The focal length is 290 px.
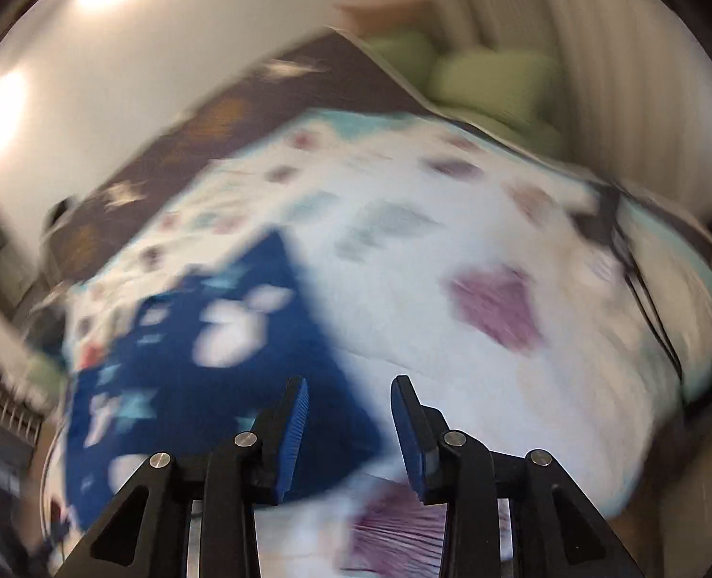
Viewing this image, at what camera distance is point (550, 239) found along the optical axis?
0.912ft

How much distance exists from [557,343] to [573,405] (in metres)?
0.052

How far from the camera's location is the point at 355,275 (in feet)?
0.950

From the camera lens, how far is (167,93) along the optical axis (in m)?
0.937

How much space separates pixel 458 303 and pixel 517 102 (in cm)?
77.0

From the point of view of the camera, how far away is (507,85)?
619 mm

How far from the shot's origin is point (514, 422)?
0.152m

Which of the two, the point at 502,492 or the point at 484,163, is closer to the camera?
the point at 502,492

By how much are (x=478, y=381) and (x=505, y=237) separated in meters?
0.183

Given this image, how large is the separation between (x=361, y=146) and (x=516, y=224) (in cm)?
49.5

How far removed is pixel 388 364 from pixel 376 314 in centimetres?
5.1

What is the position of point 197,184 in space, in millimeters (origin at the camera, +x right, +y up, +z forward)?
(-563, 385, 901)

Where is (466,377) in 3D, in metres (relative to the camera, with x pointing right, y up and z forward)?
(0.076, -0.059, 0.184)

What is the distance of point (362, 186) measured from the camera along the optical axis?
46.4 cm

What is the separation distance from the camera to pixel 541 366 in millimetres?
171

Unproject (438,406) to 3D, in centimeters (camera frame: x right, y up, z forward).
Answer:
(5.4, -7.6, 17.5)

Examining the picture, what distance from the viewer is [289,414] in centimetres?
8.0

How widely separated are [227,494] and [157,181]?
1.328 m

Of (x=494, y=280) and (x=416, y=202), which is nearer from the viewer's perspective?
(x=494, y=280)

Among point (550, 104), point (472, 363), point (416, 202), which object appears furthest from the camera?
point (550, 104)

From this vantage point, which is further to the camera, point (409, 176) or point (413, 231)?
point (409, 176)

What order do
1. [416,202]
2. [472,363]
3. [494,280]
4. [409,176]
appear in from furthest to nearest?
[409,176] → [416,202] → [494,280] → [472,363]

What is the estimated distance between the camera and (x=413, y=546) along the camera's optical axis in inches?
3.99
